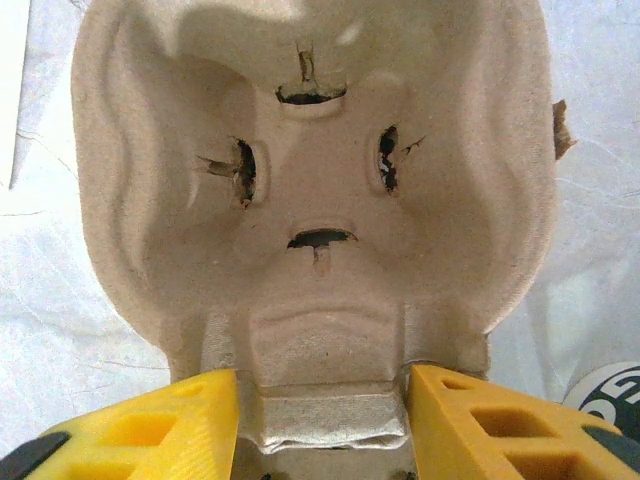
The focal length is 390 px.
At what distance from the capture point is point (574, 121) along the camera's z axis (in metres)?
0.157

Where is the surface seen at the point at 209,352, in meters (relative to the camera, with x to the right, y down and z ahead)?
(-0.025, 0.026, 0.091)

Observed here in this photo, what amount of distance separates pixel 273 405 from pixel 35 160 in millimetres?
158

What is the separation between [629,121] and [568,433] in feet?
0.491

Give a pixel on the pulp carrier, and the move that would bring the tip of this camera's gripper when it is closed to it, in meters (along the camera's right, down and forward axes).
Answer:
[320, 149], offset (0.000, -0.064, 0.033)

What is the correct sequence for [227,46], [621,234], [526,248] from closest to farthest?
[526,248] < [227,46] < [621,234]

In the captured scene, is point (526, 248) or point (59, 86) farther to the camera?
point (59, 86)

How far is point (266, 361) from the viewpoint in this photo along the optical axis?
0.088 meters

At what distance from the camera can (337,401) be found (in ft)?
0.285

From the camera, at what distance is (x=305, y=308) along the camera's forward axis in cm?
8.8

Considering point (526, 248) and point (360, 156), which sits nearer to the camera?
point (526, 248)

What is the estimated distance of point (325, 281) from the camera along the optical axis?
0.095m

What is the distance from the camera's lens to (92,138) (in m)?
0.087

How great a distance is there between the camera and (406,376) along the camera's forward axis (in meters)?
0.089

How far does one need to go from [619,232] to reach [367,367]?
0.134m

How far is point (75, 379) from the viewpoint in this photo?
171mm

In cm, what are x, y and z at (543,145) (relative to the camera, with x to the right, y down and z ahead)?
(4.9, -2.0, 8.3)

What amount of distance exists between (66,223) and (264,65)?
0.118m
